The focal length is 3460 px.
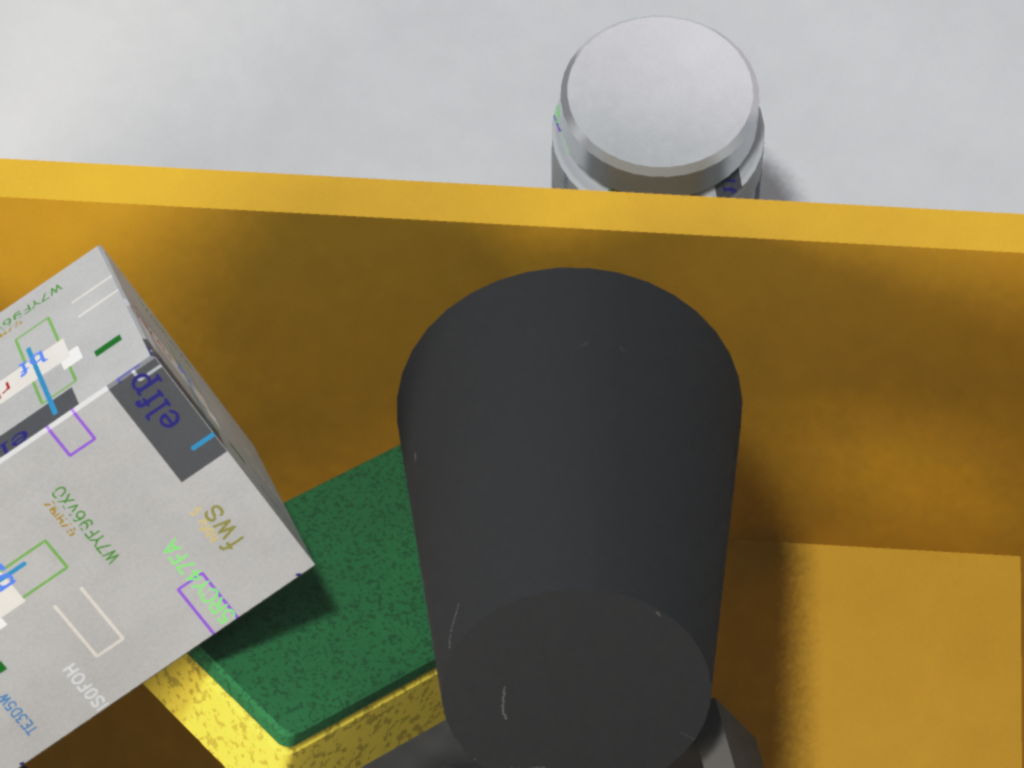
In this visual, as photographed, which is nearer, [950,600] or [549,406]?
[549,406]

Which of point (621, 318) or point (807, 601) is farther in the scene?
point (807, 601)

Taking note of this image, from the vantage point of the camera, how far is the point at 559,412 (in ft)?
2.764

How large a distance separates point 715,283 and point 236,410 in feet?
0.528

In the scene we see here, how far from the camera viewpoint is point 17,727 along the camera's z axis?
0.861 metres

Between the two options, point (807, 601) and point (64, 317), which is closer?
point (64, 317)

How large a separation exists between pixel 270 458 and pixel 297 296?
9.3 centimetres

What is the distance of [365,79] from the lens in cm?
116.3

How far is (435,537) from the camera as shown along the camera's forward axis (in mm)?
842

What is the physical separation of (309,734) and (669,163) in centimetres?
21.5

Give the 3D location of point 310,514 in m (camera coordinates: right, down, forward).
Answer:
(-0.054, 0.035, 0.930)

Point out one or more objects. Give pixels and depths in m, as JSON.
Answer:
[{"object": "cup", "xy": [572, 515], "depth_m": 0.816}]

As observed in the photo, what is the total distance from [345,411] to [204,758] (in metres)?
0.113

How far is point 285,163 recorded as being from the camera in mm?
1145

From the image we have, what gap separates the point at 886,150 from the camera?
114.6 centimetres

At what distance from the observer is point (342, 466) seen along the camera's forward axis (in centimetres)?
104.5

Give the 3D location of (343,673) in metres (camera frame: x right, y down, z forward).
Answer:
(-0.043, 0.074, 0.889)

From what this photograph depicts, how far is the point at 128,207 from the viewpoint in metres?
0.933
